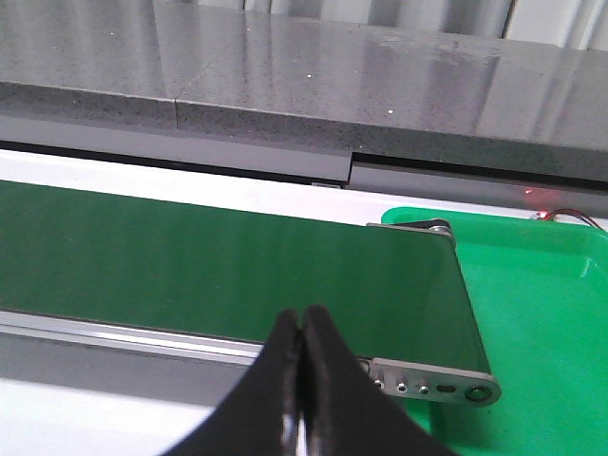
In camera coordinates, pixel x=373, y=314 has a depth of 33.0 cm.
From the lens, the green conveyor belt @ x=219, y=267 is about 35.9 cm away.
Relative to the camera, pixel x=579, y=396 sits at a depth of 36.9 cm.
The estimated depth of the green tray @ x=541, y=314 from the camera is 44.9 cm.
The depth at pixel x=119, y=266 is 34.9 cm.
The camera's distance to pixel x=532, y=313 is greater than its distance to pixel x=375, y=420 by 38.2 cm.
